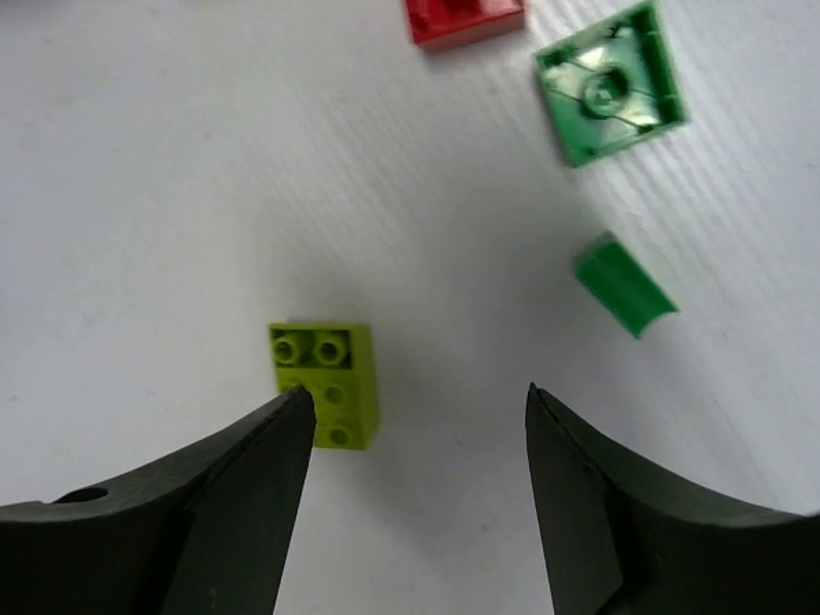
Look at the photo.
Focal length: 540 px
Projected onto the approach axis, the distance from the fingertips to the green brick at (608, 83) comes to 0.063 m.
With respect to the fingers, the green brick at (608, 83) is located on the right.
